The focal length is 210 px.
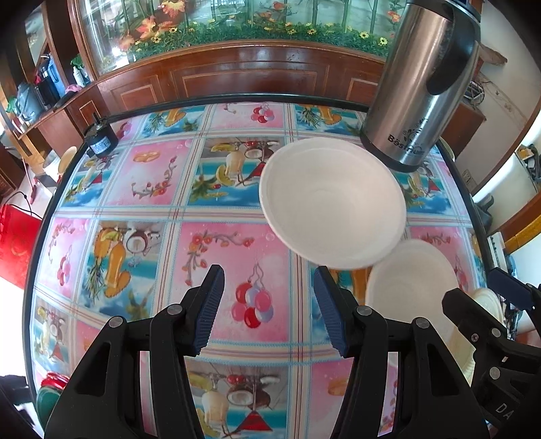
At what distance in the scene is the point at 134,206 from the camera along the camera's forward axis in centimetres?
23.9

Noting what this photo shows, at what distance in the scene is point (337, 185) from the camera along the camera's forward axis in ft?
0.831

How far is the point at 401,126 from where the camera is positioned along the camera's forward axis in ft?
0.708

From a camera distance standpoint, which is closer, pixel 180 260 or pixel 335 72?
pixel 180 260

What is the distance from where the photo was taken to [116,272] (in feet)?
0.641

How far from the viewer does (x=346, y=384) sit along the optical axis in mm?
147

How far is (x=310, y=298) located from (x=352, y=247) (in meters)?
0.072

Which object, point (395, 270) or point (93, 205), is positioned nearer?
point (395, 270)

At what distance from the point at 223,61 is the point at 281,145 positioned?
0.811 m

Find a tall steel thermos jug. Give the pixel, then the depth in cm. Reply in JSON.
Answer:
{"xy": [423, 84], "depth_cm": 15.5}

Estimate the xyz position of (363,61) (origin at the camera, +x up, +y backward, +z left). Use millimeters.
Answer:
(771, -707, -459)

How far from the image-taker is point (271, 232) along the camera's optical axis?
224 millimetres

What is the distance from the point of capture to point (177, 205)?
23.9 cm

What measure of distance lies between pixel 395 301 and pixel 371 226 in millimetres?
90

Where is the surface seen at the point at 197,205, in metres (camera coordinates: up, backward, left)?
(0.018, -0.239, 0.084)

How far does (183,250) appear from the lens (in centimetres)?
21.2

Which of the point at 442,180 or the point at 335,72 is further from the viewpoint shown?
the point at 335,72

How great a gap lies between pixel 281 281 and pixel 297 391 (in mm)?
115

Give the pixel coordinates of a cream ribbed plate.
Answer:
(489, 300)
